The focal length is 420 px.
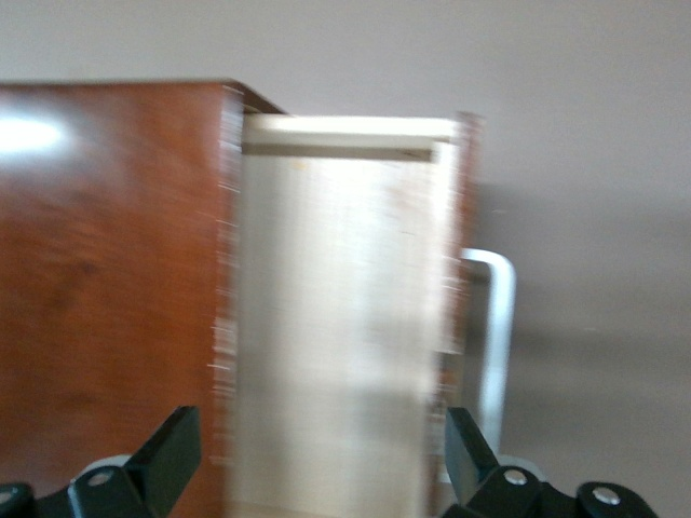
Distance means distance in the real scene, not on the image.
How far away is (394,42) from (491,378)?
1.151 feet

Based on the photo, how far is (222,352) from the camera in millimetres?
257

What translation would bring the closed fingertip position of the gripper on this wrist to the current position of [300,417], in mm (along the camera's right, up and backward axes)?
(-26, -52, -146)

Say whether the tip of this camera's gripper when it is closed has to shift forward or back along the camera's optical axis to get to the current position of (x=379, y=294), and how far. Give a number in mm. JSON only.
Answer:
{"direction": "forward", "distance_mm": 123}

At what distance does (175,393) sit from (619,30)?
471 millimetres

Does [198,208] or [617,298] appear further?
[617,298]

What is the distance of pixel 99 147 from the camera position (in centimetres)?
26.1

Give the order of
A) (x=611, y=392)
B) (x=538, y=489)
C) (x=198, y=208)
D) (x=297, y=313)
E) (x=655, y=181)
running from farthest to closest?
(x=611, y=392) > (x=655, y=181) > (x=297, y=313) > (x=198, y=208) > (x=538, y=489)

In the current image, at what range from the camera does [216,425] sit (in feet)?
0.861

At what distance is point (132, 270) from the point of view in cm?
26.4

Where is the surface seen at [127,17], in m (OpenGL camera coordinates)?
(-0.254, 0.283, -0.477)

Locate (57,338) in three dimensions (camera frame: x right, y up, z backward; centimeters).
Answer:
(-19.7, -5.1, -28.1)

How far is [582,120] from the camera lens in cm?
38.5

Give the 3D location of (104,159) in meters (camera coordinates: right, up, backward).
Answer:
(-0.154, 0.066, -0.261)

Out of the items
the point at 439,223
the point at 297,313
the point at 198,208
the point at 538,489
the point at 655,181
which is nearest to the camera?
the point at 538,489

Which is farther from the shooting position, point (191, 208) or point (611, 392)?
point (611, 392)

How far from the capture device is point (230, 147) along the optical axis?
0.803 ft

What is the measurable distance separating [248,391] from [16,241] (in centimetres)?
18.8

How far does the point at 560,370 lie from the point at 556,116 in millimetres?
245

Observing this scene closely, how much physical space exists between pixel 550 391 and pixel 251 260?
32.0 cm

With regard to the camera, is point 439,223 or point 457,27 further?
point 457,27

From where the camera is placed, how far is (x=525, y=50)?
391mm

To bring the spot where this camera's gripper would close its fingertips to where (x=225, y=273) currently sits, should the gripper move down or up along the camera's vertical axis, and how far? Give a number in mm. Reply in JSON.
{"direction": "up", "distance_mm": 56}

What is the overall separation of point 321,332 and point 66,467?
7.88 inches

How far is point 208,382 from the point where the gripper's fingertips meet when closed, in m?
0.123

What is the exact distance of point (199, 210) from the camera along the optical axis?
25.0 cm

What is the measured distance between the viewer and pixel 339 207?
286mm
